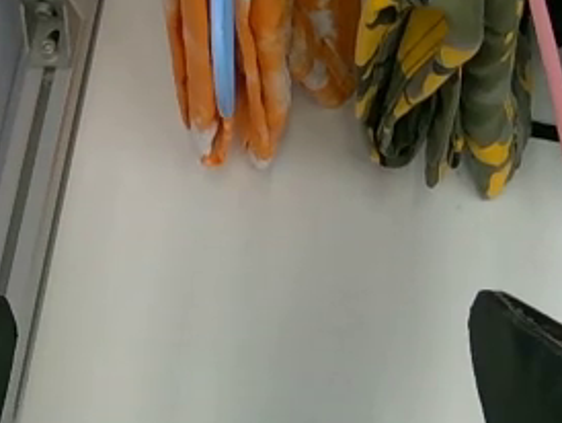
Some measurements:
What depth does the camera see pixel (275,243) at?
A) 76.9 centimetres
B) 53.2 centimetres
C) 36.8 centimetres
B) 53.2 centimetres

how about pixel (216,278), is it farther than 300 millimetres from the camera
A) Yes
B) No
A) Yes

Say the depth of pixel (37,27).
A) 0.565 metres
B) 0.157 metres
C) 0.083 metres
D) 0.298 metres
A) 0.565 metres

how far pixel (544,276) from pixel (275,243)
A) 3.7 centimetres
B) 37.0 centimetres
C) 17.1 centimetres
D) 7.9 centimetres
C) 17.1 centimetres

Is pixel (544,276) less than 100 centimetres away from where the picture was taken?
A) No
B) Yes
B) Yes

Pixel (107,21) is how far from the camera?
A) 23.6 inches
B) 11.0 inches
A) 23.6 inches

